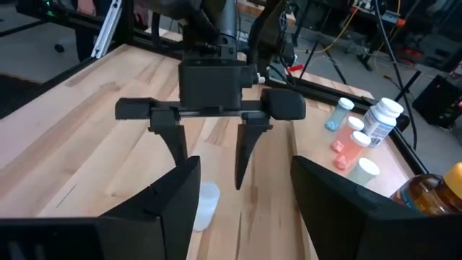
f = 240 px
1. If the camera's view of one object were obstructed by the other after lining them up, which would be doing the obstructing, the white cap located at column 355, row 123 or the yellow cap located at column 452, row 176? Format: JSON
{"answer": "the yellow cap"}
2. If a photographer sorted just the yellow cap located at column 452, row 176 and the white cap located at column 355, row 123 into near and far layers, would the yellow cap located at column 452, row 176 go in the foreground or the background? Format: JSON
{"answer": "the foreground"}
